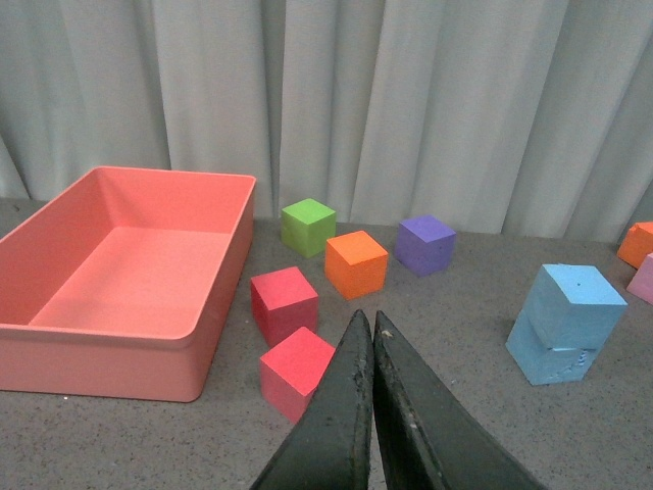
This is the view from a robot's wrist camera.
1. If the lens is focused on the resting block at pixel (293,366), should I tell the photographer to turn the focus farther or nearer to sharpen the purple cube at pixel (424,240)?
farther
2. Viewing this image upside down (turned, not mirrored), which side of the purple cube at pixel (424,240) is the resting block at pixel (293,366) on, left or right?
right
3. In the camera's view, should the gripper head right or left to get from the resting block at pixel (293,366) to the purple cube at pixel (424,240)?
right
